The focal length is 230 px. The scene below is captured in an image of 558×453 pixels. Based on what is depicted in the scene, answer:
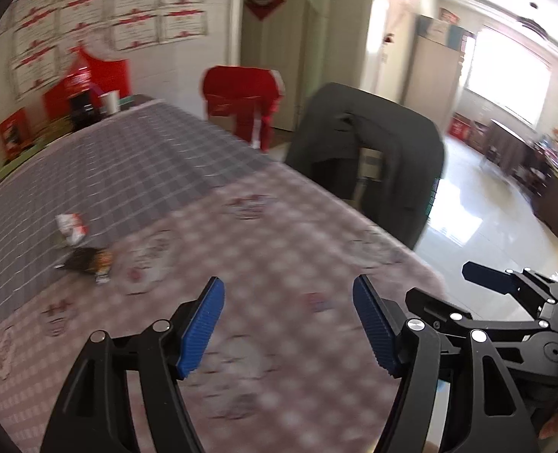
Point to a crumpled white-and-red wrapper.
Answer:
(71, 226)

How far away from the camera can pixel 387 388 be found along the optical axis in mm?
155

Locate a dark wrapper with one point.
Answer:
(85, 262)

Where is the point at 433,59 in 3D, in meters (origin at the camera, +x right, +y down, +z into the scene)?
(2.008, -2.202, 1.989)

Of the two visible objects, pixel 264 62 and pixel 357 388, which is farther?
pixel 264 62

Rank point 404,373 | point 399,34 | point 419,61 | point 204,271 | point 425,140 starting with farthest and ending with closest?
point 419,61 → point 399,34 → point 425,140 → point 204,271 → point 404,373

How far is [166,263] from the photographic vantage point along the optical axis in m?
0.24

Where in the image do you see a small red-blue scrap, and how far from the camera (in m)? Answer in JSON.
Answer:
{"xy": [315, 302], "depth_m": 0.220}

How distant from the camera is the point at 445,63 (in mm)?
1905

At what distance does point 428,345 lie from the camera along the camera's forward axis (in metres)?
0.06

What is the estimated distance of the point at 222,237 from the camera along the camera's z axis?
27.4cm

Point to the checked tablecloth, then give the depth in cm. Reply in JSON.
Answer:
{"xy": [272, 228], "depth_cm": 28.8}

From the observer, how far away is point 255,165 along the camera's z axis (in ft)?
1.28

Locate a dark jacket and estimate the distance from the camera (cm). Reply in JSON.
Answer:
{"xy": [367, 144], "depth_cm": 66.5}

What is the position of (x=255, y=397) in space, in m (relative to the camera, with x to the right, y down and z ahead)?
(-0.021, 0.139, 0.153)

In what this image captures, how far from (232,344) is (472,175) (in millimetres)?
3087

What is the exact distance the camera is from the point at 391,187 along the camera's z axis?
0.62 meters

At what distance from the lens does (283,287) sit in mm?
232

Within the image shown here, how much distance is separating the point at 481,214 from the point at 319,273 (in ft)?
7.30

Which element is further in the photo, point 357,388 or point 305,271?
point 305,271

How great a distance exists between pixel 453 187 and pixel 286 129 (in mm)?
1799

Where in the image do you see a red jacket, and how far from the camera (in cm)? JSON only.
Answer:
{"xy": [245, 95], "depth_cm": 85.2}

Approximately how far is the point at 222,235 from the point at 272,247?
6.2 cm
